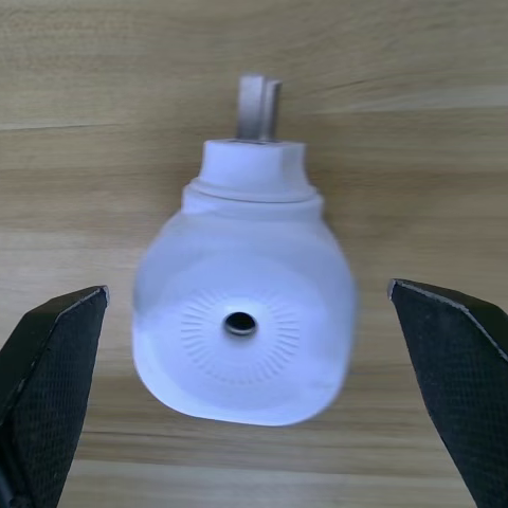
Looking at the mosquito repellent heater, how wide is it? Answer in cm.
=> Just about 4.6 centimeters.
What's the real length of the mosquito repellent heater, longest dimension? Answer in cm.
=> 9.3 centimeters end to end.
